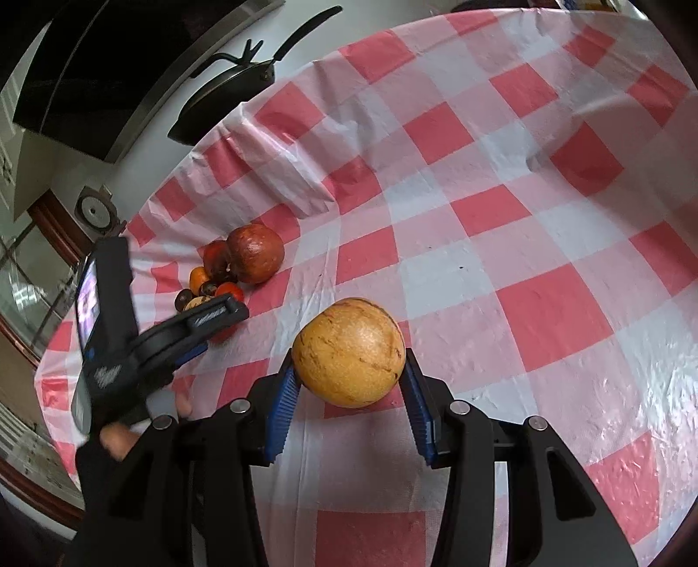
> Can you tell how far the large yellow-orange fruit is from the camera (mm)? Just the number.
95
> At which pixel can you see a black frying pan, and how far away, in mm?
column 227, row 96, 401 millimetres
